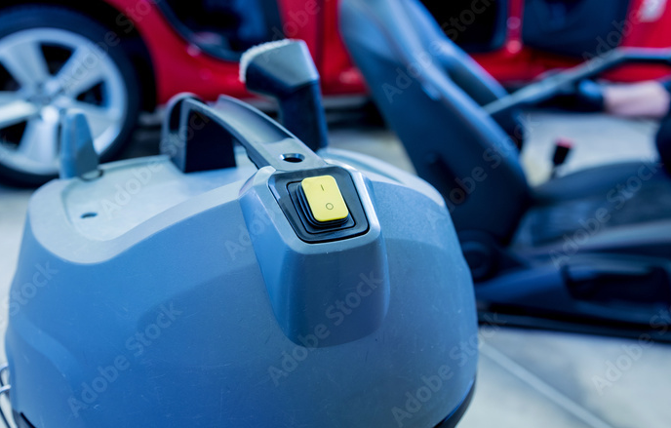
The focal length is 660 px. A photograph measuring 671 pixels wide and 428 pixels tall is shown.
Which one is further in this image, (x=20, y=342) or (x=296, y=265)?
(x=20, y=342)

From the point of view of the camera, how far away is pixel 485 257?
51.1 inches

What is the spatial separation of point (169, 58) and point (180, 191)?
5.03 ft

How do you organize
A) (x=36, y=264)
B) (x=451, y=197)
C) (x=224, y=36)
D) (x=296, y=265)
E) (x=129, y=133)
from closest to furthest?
(x=296, y=265) < (x=36, y=264) < (x=451, y=197) < (x=129, y=133) < (x=224, y=36)

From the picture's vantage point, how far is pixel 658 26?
2.61m

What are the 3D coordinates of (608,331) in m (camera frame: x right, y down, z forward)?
(0.53, 0.23, 1.26)

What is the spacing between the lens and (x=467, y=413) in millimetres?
1030

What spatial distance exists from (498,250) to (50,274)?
946 millimetres

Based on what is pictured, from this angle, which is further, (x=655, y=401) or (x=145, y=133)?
(x=145, y=133)

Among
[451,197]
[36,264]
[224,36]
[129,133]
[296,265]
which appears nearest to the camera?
[296,265]

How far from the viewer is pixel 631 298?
1.25 metres

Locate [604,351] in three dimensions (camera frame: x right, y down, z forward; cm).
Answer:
(50, 26, 121)

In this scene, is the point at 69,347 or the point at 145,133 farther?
the point at 145,133

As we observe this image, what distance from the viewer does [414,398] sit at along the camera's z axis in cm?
52

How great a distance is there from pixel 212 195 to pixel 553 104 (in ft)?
3.65

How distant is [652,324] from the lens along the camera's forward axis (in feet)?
4.08

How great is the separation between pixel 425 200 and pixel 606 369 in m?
0.77

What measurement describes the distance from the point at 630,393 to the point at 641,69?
2.09 meters

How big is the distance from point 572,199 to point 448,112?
375 mm

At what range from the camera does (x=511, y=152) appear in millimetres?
1282

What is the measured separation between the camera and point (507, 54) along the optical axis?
275 cm

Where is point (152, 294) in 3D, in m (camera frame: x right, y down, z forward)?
(-0.13, 0.06, 0.47)

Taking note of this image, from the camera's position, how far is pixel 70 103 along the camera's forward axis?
1.88 metres
